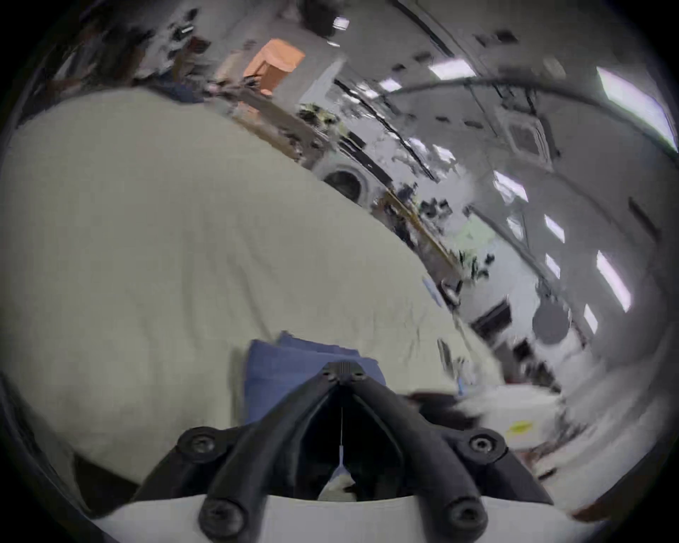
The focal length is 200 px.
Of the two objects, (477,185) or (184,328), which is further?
(477,185)

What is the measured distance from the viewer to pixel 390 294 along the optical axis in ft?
2.065

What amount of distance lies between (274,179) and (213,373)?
572mm

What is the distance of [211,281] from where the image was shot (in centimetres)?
22.8

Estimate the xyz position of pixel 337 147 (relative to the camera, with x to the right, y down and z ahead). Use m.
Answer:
(-0.017, -0.935, 1.333)

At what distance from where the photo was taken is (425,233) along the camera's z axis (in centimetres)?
197.0

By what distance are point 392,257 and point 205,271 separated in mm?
813

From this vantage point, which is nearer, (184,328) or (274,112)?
(184,328)

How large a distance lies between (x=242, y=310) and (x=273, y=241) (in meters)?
0.173

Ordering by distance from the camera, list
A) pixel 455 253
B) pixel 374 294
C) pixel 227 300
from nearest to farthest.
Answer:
pixel 227 300, pixel 374 294, pixel 455 253

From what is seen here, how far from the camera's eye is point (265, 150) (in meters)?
0.718

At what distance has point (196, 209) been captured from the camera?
0.885 feet

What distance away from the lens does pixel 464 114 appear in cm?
515.6

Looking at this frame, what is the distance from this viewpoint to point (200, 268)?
22.4cm

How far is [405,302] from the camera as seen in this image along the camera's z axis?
0.686 m

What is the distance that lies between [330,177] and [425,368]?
1489 millimetres

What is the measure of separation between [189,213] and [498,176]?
21.901ft

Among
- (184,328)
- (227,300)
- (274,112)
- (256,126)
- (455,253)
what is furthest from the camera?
(455,253)

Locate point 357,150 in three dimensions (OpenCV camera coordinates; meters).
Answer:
(0.137, -0.933, 1.361)

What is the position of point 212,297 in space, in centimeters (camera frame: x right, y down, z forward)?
(-15.9, 3.2, 21.7)

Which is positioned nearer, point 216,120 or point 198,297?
point 198,297

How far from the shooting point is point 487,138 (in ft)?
16.913

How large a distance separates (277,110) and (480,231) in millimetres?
5576
